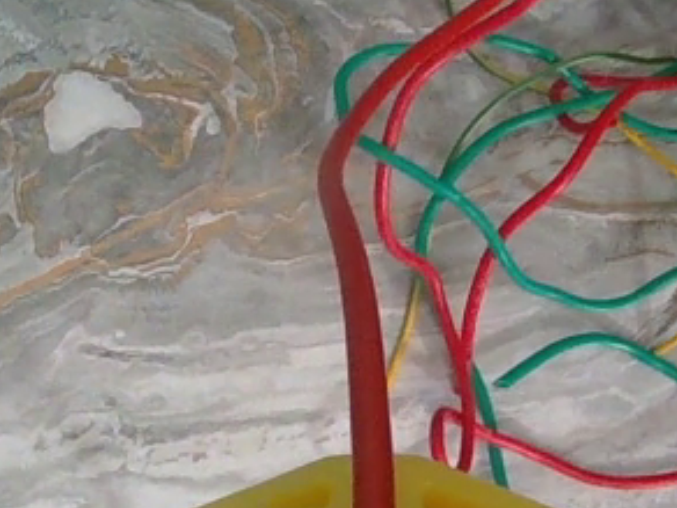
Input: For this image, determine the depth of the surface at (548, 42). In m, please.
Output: 0.226
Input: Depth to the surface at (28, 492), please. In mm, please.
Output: 203
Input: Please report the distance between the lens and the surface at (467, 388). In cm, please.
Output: 21.4
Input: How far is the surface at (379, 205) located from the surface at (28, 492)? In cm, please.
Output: 10.0
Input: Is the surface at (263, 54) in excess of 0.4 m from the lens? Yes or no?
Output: no
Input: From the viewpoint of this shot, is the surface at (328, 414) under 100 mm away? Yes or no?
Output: no
